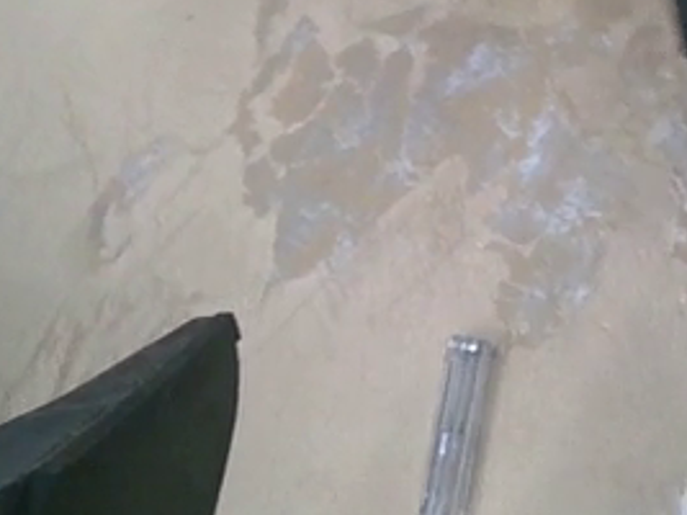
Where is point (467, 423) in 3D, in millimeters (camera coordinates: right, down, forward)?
(34, 45, 277)

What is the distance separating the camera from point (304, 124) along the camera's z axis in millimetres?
335

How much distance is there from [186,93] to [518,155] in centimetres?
13.3

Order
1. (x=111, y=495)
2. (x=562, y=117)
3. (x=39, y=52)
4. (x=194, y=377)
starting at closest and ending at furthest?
(x=111, y=495) < (x=194, y=377) < (x=562, y=117) < (x=39, y=52)

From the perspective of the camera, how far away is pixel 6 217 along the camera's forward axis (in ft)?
1.31

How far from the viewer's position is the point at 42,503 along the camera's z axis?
3.70 inches

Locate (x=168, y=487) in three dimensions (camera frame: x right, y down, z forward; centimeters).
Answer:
(-2.0, 2.7, 12.7)

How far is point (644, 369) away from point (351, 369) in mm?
89

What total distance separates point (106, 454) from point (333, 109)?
233 mm

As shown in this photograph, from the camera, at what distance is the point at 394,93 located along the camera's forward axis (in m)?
0.32

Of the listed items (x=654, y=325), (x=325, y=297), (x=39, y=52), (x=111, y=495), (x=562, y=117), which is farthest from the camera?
(x=39, y=52)

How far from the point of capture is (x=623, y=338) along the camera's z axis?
0.856ft

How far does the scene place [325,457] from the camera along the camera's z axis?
301 mm

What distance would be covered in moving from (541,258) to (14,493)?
0.674 ft

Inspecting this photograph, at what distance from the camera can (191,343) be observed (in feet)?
0.45

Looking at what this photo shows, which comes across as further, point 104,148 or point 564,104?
point 104,148

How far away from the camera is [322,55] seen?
1.110 feet

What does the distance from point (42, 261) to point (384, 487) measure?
16.3cm

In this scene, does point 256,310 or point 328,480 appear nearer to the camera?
point 328,480

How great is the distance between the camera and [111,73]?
0.39 metres

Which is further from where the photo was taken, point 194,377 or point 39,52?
point 39,52

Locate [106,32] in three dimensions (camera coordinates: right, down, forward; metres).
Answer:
(-0.089, -0.086, 0.396)

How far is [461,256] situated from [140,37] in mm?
166
